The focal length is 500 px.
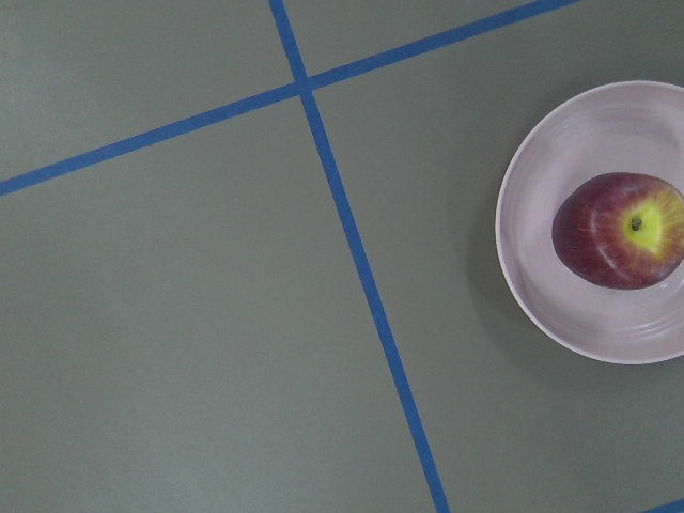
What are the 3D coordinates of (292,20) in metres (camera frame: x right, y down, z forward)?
(-0.037, -0.177, 0.370)

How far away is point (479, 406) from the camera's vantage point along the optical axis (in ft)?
1.256

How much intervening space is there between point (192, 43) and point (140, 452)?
317 mm

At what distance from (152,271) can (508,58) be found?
0.313 metres

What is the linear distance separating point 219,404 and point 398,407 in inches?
5.44

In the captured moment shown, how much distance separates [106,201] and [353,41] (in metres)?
0.223

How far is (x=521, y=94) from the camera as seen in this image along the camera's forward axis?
37.1 cm

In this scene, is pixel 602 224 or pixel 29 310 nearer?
pixel 602 224

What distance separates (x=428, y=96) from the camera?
37.2cm

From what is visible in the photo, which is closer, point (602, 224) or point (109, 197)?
point (602, 224)

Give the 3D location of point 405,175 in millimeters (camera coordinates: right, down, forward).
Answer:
(48, -63, 375)

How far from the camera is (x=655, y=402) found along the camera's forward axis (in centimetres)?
38.1

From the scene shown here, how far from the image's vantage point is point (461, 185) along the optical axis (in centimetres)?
37.5

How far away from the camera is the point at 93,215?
0.379 meters

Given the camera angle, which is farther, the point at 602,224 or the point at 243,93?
the point at 243,93

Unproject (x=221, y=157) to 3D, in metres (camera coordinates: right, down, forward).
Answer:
(-0.091, -0.077, 0.376)

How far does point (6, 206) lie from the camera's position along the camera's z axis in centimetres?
37.9

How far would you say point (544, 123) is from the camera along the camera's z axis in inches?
13.59

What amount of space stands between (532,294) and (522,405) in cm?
8.8

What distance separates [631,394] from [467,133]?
9.34 inches

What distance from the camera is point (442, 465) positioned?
1.264 ft
